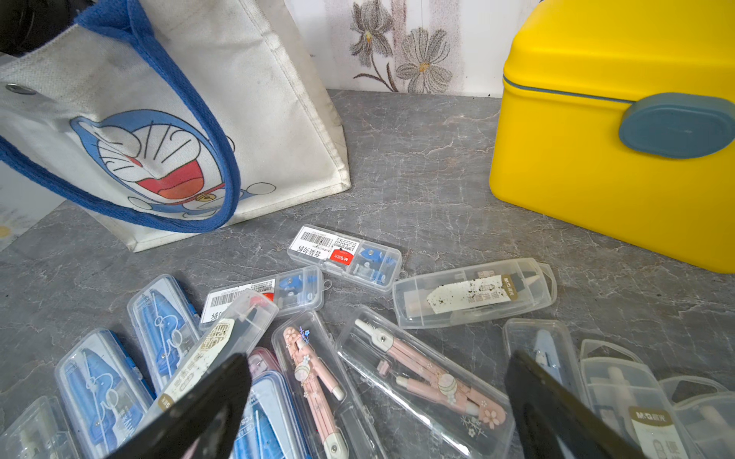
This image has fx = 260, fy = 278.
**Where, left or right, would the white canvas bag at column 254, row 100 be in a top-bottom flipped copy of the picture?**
Left

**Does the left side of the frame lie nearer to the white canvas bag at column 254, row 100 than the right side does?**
Yes

